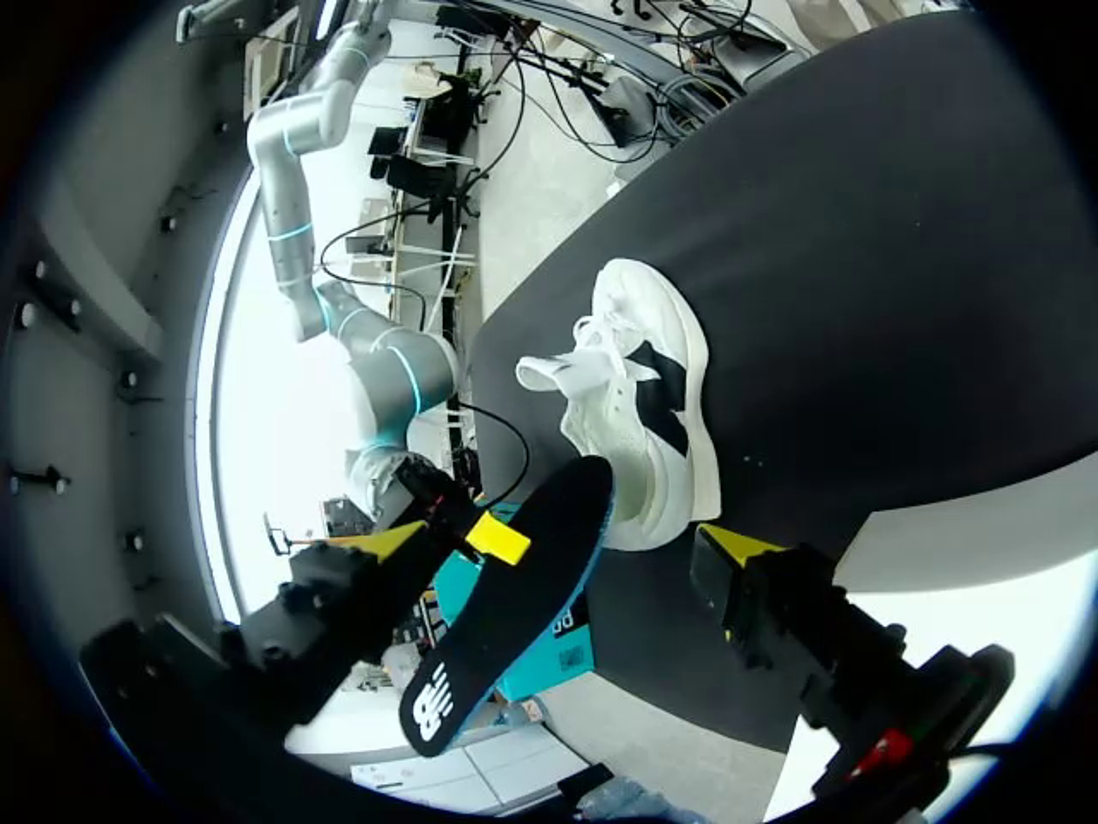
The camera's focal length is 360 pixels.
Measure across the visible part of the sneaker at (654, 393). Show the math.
Real span ≈ 14.2 cm
Opposite edges: (571, 439), (705, 366)
Apparent span = √((705 − 571)² + (439 − 366)²) = 153 px
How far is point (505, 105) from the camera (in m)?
2.61
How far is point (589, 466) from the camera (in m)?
0.26
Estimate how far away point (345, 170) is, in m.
3.07
